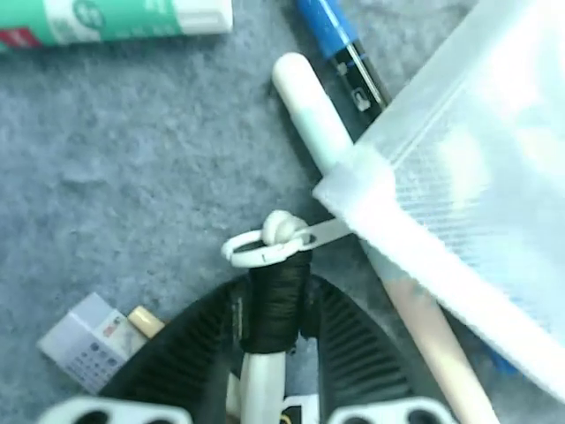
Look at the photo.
Looking at this photo, what's the depth of the spot at pixel 384,346 (millimeters)? Just the number.
95
Please estimate how far the white pen at 312,119 lies from the spot at pixel 527,382. In millimeters, please. Just the number.
118
Relative to the camera, is the spot at pixel 179,389 farther off than the spot at pixel 203,49?
No.
Can you tell how much farther the camera is from the spot at pixel 527,382 than from the spot at pixel 79,141 (millimeters)? Just the number.
24
What distance separates the spot at pixel 324,157 from the camera (millimeters)? Just the number.
112
Let me know the depth of the white pen at 312,119. In millimeters, please. Just the number.
109
What is the depth value of the spot at pixel 304,155 (millimeters)? Just the number.
119
